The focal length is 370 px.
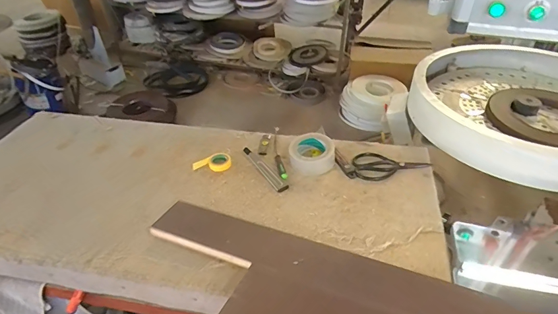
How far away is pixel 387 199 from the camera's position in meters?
0.86

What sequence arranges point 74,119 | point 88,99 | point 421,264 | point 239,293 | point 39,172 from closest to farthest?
1. point 239,293
2. point 421,264
3. point 39,172
4. point 74,119
5. point 88,99

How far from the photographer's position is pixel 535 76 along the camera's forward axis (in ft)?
4.27

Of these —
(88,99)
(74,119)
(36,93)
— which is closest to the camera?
(74,119)

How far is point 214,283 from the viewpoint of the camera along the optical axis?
70.7 centimetres

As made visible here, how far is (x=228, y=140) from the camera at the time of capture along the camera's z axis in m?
1.01

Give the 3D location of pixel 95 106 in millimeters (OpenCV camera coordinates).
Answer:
(-1278, -352, 2583)

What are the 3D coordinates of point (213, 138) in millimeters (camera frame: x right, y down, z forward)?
(-180, -50, 1015)

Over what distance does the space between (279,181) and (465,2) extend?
1.831 feet

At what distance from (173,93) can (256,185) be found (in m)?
2.13

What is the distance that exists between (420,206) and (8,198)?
96.5 centimetres

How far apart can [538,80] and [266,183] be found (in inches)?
41.23

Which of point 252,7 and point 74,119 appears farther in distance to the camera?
point 252,7

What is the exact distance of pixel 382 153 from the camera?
96.8 centimetres

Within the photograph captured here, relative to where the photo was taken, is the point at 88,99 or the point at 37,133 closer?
the point at 37,133

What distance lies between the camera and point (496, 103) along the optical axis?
1128 mm

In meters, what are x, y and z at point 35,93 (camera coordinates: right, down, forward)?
(-1.554, -0.406, 2.360)

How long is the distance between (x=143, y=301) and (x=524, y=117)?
3.713 feet

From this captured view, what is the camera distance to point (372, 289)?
597mm

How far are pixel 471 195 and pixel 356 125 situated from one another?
878mm

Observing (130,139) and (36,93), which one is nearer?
(130,139)

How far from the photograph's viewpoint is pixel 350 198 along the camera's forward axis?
2.839 feet

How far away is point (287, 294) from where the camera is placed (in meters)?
0.58
